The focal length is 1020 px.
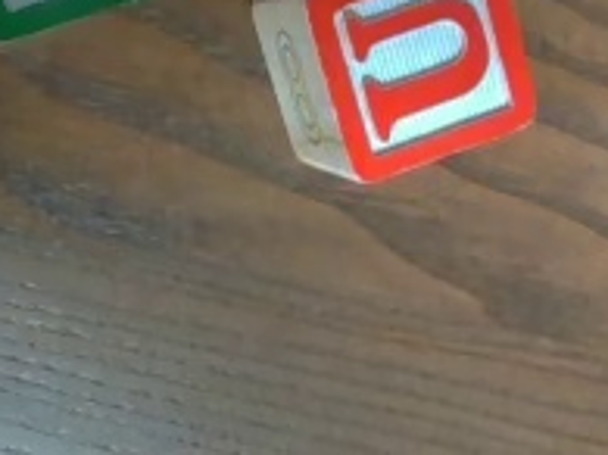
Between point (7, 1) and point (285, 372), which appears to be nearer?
point (7, 1)

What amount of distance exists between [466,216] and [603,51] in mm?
38

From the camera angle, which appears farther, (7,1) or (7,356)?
(7,356)

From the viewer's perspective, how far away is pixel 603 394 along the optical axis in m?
0.209

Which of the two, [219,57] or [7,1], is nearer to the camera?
[7,1]

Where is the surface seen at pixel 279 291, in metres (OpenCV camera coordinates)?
(-0.005, 0.011, 0.185)

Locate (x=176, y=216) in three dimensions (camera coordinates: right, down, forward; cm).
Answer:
(-2.3, -0.2, 17.7)

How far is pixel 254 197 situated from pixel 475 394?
2.28 inches

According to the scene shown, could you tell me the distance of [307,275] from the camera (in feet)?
0.611

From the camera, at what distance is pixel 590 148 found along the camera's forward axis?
0.198 m

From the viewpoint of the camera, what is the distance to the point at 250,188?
0.180 m

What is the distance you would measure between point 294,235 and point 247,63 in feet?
0.104

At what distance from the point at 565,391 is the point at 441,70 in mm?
81

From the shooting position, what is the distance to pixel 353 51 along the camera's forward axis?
0.489ft

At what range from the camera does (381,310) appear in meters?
0.192

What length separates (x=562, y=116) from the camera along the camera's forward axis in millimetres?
196

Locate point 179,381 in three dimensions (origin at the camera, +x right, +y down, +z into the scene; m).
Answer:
(-0.023, 0.028, 0.183)

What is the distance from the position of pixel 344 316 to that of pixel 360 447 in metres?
0.026

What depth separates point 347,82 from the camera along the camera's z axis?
0.151m

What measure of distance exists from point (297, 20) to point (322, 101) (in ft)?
0.041

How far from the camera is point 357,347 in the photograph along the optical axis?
0.192 m
